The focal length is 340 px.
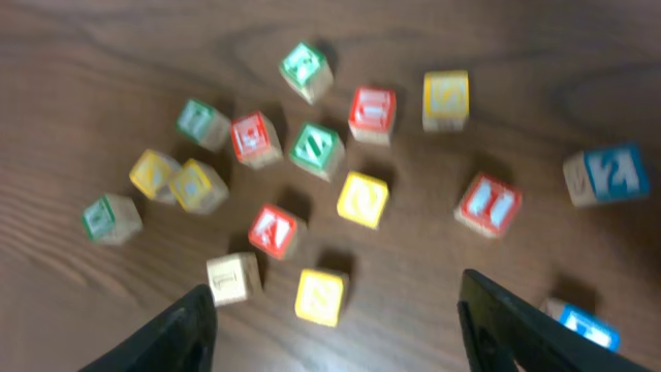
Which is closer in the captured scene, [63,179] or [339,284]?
[339,284]

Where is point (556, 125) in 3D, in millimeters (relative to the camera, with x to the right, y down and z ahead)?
(168, -43, 244)

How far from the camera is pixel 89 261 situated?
1.030ft

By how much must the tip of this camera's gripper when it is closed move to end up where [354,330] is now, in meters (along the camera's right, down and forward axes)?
(0.021, 0.074, 0.154)

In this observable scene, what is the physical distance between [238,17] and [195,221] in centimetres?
20.2

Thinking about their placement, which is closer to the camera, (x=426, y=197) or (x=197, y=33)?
(x=426, y=197)

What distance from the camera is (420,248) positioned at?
0.818 feet

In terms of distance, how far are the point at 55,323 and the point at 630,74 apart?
1.711 ft

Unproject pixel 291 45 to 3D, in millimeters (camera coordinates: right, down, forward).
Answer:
(-32, -127, 307)

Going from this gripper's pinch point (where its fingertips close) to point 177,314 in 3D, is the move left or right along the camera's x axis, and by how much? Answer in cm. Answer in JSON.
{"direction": "left", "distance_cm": 3.4}

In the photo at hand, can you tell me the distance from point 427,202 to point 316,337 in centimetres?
13.3

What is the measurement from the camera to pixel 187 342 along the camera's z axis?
0.08m

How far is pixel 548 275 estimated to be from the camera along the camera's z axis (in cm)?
22.7

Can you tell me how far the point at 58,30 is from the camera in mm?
383

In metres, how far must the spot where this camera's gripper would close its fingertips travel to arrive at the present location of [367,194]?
0.15

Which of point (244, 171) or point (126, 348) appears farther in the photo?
point (244, 171)

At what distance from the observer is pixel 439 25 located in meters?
0.28

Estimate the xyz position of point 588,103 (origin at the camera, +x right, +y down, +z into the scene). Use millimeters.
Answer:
(190, -59, 241)

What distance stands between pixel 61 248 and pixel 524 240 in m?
0.41

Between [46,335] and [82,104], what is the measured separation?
0.23 metres

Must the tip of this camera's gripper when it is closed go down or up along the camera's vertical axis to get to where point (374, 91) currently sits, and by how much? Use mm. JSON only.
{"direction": "up", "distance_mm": 103}

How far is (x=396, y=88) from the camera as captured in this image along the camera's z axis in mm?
276

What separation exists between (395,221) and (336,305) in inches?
3.02

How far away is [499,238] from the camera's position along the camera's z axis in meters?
0.24

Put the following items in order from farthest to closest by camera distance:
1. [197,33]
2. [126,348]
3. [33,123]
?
[33,123] > [197,33] > [126,348]

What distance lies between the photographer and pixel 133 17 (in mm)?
359

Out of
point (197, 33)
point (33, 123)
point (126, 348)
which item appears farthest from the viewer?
point (33, 123)
